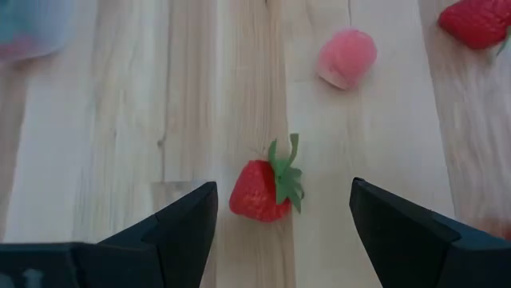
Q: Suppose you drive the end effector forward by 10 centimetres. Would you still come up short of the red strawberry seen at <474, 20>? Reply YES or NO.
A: NO
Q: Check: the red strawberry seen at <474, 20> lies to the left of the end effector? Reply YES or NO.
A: NO
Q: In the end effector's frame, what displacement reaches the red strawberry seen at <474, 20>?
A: 10.9 centimetres right / 7.3 centimetres up / 6.0 centimetres forward
